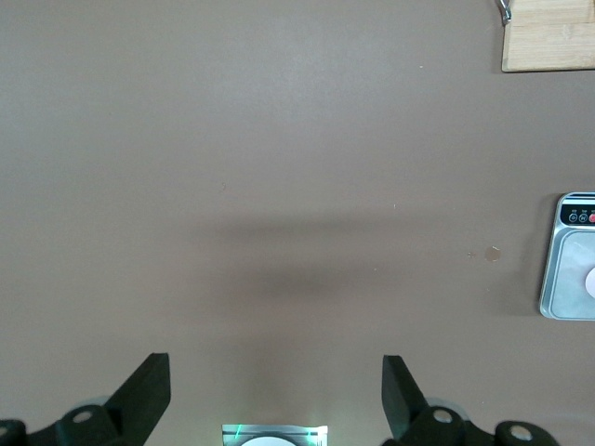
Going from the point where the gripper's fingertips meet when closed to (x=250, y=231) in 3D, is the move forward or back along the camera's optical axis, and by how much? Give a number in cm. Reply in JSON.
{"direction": "forward", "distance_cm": 40.8}

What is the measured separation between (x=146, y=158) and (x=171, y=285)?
0.689ft

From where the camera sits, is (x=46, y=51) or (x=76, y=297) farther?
(x=76, y=297)

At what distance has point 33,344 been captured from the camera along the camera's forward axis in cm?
63.5

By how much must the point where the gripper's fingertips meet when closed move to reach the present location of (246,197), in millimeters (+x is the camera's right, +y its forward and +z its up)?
(-73, 394, 108)

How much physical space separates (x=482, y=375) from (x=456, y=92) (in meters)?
0.474

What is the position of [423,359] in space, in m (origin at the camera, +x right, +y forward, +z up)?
(0.212, 0.617, -0.228)

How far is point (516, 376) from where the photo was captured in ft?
2.032

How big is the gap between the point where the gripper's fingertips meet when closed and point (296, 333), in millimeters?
465

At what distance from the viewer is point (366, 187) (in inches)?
21.60

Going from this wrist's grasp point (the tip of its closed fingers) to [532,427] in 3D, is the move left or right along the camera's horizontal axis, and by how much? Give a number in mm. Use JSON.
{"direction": "right", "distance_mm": 73}

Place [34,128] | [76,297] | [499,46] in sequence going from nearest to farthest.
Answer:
[499,46], [34,128], [76,297]

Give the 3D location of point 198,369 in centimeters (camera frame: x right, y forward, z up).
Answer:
(-18.1, 63.8, -25.3)

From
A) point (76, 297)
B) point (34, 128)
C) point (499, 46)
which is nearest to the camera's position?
point (499, 46)

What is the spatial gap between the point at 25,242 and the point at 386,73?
0.629 metres

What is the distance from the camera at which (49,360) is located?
0.643 meters

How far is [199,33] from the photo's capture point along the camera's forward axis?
0.503m

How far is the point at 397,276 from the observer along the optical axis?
58.2 centimetres

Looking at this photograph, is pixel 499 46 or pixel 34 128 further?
pixel 34 128

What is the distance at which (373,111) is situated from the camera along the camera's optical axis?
52.1 cm

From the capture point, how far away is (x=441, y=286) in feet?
1.916

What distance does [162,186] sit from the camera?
559mm

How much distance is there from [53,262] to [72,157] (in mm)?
183

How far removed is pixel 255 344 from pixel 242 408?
0.449 feet

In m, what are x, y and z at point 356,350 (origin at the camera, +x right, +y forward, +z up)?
(0.096, 0.618, -0.213)

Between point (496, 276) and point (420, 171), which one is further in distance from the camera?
point (496, 276)

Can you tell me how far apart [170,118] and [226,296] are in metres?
0.294
